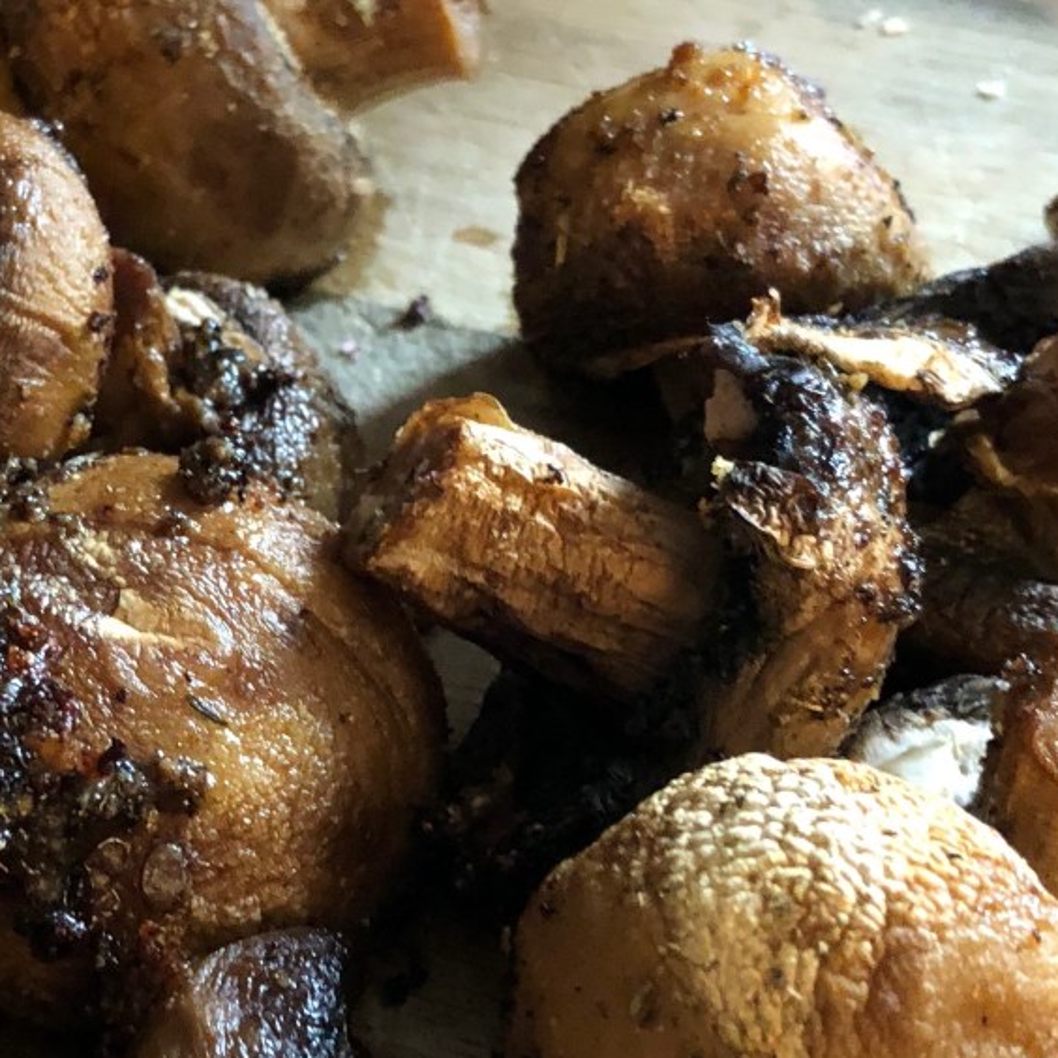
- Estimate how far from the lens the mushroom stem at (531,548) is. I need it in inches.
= 8.4
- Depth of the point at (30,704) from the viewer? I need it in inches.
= 7.9
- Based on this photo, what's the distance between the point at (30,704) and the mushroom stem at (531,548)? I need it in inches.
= 1.4
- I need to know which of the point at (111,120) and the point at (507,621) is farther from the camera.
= point at (111,120)
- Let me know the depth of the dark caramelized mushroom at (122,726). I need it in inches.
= 7.9
